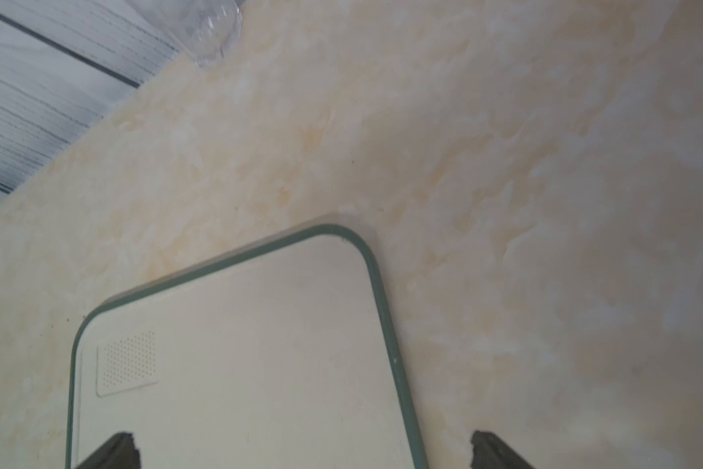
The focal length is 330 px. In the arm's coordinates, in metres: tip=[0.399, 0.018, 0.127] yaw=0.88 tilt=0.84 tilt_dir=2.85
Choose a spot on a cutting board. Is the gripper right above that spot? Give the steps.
Cutting board: at (249, 370)
Going straight down, the gripper lands at: (389, 384)
Offset right in the image ≈ -0.099 m
Offset up in the image ≈ 0.004 m
Image right, in the arm's axes = (cos(yaw), sin(yaw)) = (cos(0.88), sin(0.88)) = (0.637, 0.771)
Image up, in the arm's axes = (-sin(yaw), cos(yaw)) = (-0.771, 0.637)
Move = offset right × image right + offset up × image up = -0.099 × (0.637, 0.771) + 0.004 × (-0.771, 0.637) = (-0.066, -0.074) m
New position = tip + move = (0.399, 0.018) + (-0.066, -0.074) = (0.333, -0.056) m
Length of the move = √((-0.066)² + (-0.074)²) = 0.099 m
Lined up (within 0.02 m)? 0.099 ≥ 0.02, so no
